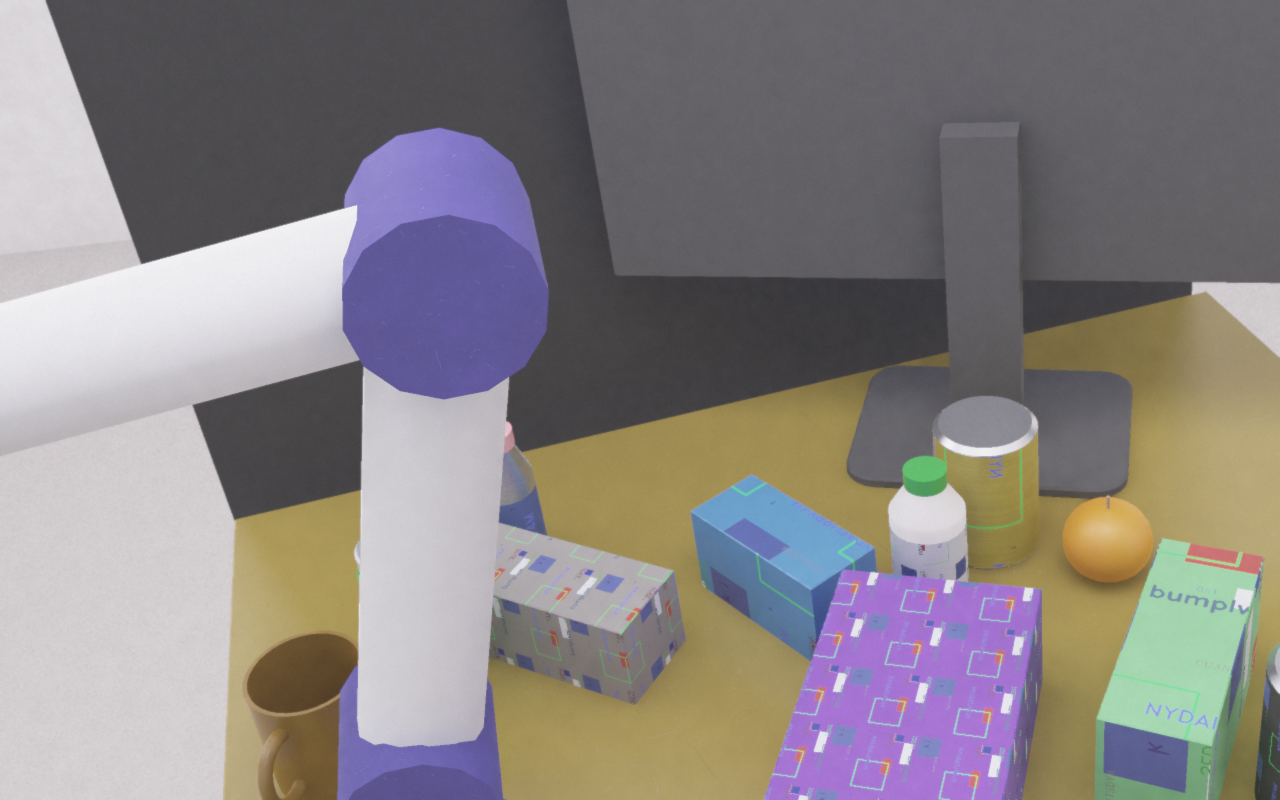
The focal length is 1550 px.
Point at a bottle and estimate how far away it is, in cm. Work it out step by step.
Position in the image: (928, 524)
Edge pixels: (889, 521), (965, 518)
Apparent size = sqrt((965 - 889)^2 + (521 - 518)^2) = 76 px
Actual size: about 5.2 cm
Distance from the camera = focal length * actual size / apparent size = 1550 * 5.2 / 76 = 106.1 cm
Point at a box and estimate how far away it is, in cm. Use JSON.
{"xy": [775, 559], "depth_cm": 107.4}
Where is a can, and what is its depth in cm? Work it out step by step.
Position in the image: (992, 476)
Edge pixels: (984, 396), (987, 568)
Apparent size = sqrt((987 - 984)^2 + (568 - 396)^2) = 172 px
Actual size: about 12.6 cm
Distance from the camera = focal length * actual size / apparent size = 1550 * 12.6 / 172 = 113.5 cm
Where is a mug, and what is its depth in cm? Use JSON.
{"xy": [303, 734], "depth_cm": 100.4}
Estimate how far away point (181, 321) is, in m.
0.699
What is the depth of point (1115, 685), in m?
0.901
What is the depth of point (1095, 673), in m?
1.039
